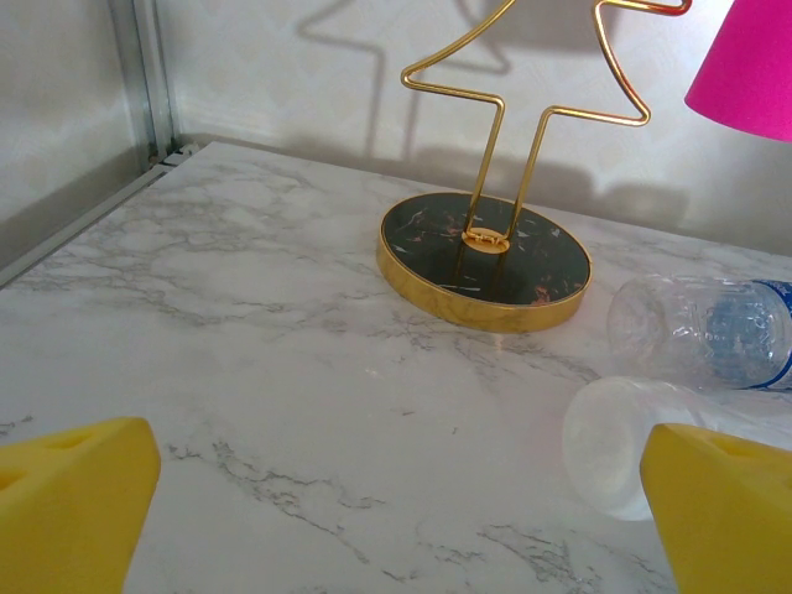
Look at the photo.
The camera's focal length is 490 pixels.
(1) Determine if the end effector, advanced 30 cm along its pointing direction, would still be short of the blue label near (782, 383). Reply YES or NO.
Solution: NO
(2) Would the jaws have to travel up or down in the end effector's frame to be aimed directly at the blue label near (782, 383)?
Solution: down
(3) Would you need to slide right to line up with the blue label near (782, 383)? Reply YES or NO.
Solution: YES
